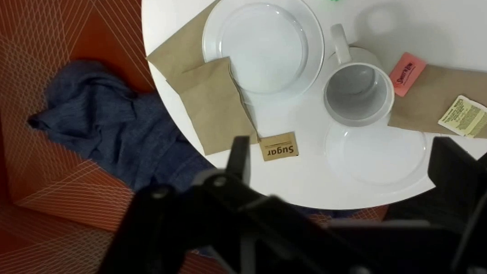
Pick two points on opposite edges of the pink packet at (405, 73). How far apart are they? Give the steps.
Real span: about 3.8 cm
Edge pixels: (395, 66), (415, 81)
Span in pixels = sqrt((415 - 395)^2 + (81 - 66)^2) = 25 px
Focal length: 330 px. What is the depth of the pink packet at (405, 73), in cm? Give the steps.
Distance from the camera = focal length * real span / span in pixels = 330 * 3.8 / 25 = 50.2 cm
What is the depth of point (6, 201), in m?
1.045
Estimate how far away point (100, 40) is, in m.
0.809
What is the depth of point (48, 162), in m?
0.978
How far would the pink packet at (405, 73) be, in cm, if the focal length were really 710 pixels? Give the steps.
Distance from the camera = focal length * real span / span in pixels = 710 * 3.8 / 25 = 107.9 cm
